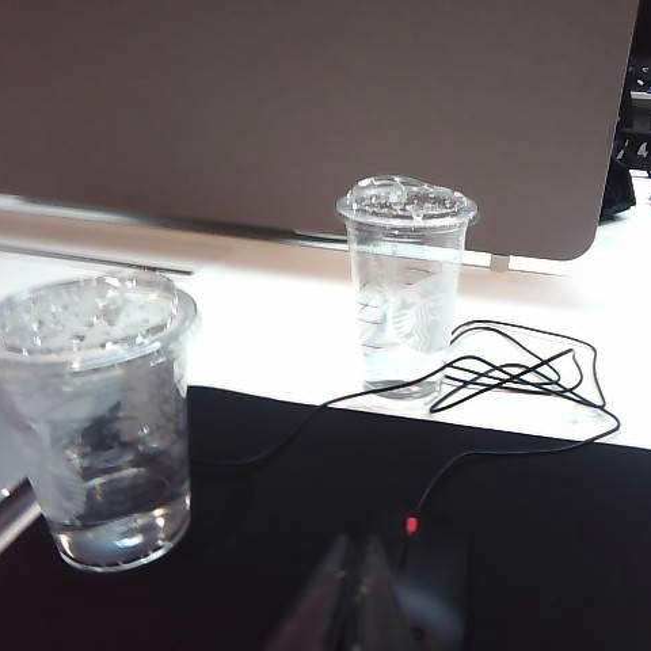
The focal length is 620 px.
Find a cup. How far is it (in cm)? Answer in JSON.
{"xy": [91, 419], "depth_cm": 25.9}
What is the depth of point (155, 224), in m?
0.819
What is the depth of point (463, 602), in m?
0.273
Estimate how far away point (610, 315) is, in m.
0.618
